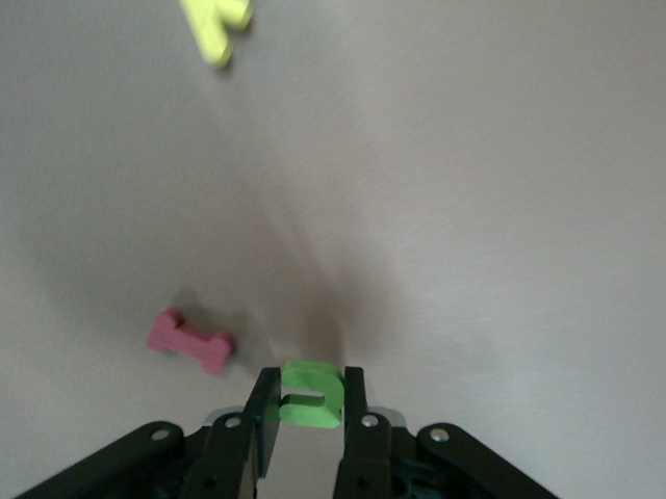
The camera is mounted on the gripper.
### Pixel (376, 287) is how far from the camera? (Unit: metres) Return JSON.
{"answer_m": 0.167}

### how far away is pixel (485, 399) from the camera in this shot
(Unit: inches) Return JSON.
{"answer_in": 7.0}

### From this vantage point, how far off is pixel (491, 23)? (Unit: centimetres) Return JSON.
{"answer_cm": 14.9}

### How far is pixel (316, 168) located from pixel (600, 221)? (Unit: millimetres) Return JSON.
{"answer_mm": 117}

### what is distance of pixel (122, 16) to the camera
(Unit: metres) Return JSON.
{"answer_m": 0.147}

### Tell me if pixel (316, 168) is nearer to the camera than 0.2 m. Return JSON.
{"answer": true}

